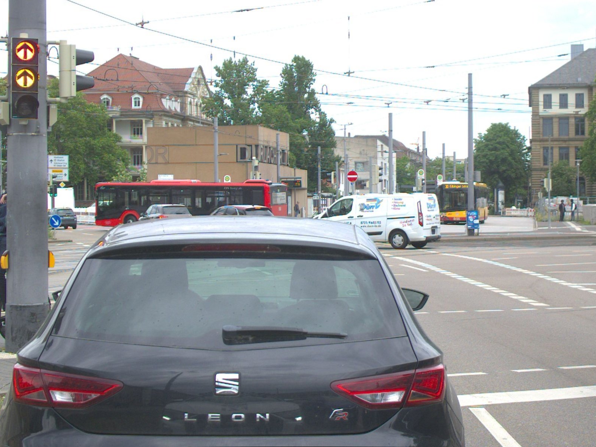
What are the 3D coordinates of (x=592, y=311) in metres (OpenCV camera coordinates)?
(4.54, 1.34, 19.71)

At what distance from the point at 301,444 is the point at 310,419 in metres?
0.09

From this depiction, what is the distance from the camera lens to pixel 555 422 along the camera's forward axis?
30.1ft

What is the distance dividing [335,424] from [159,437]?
58 centimetres

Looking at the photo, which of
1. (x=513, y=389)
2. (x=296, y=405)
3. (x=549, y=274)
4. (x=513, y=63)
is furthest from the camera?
(x=513, y=63)

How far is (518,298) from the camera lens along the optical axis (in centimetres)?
2212

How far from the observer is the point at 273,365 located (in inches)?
168

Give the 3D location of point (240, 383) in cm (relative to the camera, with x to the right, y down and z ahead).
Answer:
(-19, 52, 418)

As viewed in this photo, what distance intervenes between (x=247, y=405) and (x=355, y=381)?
371mm

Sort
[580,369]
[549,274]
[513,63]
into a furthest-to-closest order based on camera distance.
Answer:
[513,63]
[549,274]
[580,369]

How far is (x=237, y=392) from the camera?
422 cm

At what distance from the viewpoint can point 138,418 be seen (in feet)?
13.7

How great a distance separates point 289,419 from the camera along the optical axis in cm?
420

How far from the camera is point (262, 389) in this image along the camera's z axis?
4.20 meters

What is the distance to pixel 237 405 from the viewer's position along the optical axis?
13.7ft

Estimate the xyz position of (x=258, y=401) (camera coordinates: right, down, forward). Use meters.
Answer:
(-0.13, 0.58, 4.18)

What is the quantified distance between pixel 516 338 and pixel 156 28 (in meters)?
15.1

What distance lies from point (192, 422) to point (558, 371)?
8.40 meters

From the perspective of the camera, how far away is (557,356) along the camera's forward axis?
13.5 meters

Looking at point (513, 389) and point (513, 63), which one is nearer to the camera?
point (513, 389)

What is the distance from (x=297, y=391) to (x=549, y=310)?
52.7 feet

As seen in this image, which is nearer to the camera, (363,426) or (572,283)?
(363,426)

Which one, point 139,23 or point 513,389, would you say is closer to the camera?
point 513,389
